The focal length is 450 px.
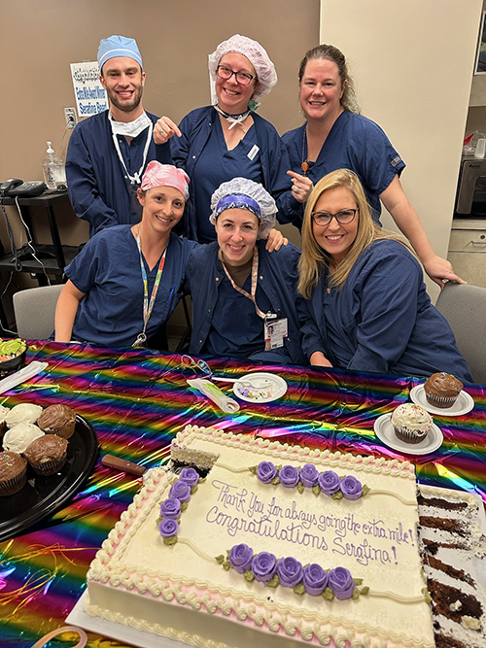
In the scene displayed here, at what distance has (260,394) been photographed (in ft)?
4.91

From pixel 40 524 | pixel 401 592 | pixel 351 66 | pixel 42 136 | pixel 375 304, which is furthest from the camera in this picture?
pixel 42 136

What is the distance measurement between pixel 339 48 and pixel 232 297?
1.79m

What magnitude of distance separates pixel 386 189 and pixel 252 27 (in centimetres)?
169

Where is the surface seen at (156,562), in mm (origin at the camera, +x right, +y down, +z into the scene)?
(-172, 470, 892)

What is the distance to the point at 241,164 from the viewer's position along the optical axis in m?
2.41

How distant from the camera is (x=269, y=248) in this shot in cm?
204

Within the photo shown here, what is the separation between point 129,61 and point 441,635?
2.70 meters

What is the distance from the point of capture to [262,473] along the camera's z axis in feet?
3.43

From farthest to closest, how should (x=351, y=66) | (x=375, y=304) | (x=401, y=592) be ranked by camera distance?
(x=351, y=66)
(x=375, y=304)
(x=401, y=592)

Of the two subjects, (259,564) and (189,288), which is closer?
(259,564)

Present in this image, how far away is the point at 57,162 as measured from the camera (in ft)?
12.5

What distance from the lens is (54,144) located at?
3.83m

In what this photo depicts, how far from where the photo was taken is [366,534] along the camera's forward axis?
919mm

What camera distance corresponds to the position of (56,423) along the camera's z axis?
126 centimetres

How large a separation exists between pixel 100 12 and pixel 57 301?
249 cm

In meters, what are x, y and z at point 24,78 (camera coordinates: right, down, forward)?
(-1.80, -2.03, 3.72)

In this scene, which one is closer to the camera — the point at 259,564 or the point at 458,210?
the point at 259,564

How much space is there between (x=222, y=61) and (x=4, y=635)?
7.65 ft

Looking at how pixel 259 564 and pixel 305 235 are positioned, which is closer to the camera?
pixel 259 564

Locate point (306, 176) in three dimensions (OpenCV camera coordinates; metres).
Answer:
(0.35, -0.81, 2.48)

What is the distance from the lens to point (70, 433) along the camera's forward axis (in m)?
1.31

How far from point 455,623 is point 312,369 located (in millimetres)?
913
